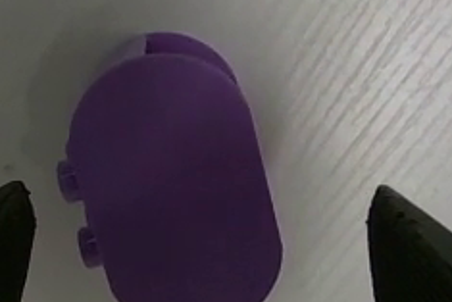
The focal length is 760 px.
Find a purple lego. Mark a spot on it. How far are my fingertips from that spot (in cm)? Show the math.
Where the fingertips would meet: at (195, 203), depth ≈ 14.9 cm
Purple lego: at (164, 170), depth ≈ 15.2 cm
Forward = object depth - fingertip depth = 15.2 - 14.9 = 0.3 cm
Right of the fingertips ≈ -0.6 cm
Down from the fingertips ≈ -0.6 cm
Straight-line distance = sqrt(forward^2 + right^2 + down^2) = sqrt(0.3^2 + (-0.6)^2 + (-0.6)^2) = 0.9 cm
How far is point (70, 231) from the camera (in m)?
0.189
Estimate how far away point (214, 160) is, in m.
0.152
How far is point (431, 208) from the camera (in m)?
0.195
